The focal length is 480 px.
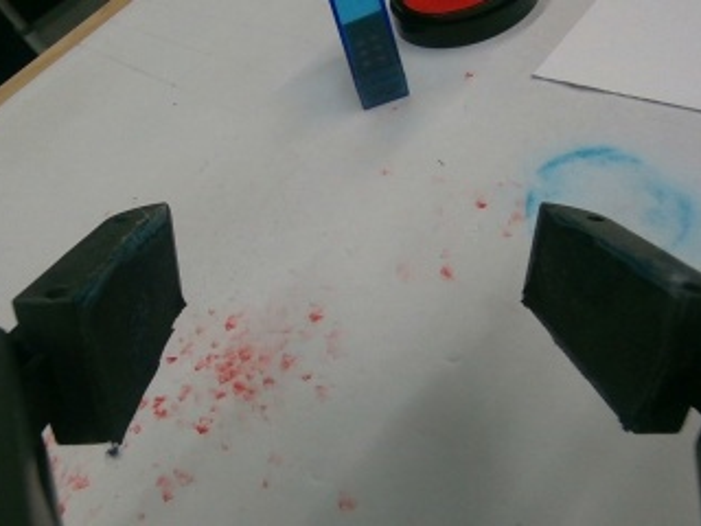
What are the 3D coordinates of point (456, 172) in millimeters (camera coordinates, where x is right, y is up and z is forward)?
(39, 34, 179)

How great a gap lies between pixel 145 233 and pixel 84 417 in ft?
0.113

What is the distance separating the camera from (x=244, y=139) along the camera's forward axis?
0.228 meters

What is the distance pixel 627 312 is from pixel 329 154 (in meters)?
0.146

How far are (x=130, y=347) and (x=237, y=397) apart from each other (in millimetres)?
77

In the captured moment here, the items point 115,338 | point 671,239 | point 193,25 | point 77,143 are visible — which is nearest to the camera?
point 115,338

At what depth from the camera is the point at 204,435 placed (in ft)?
0.485

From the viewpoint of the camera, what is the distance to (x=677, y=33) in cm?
18.5

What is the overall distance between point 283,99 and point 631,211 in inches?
6.40

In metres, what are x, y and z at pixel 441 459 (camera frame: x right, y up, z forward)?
(0.024, -0.052, 0.126)

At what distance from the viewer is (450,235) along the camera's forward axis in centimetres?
16.4

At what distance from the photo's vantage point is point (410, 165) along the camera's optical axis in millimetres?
187

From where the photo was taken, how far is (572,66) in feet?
0.627

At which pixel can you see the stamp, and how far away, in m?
[369, 49], 0.190 m

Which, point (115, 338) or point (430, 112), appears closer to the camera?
point (115, 338)

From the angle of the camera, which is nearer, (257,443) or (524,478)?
(524,478)

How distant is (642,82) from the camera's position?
0.176 meters

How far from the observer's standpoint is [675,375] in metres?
0.076
